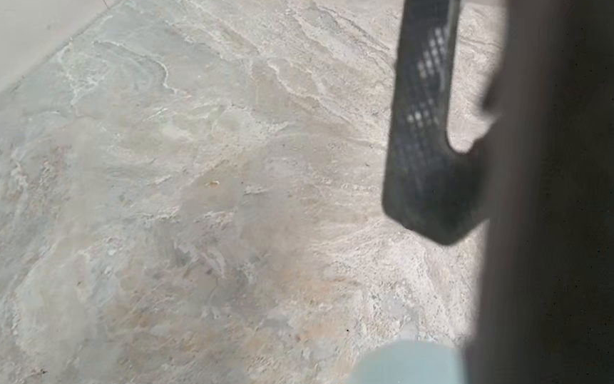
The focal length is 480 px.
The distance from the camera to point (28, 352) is 40.2 centimeters.
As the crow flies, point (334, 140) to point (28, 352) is 27.8 centimeters.
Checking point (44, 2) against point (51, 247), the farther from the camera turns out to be point (44, 2).
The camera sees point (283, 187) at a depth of 44.7 centimeters.
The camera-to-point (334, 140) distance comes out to 46.9 centimeters.
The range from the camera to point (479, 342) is 3.9 centimeters.
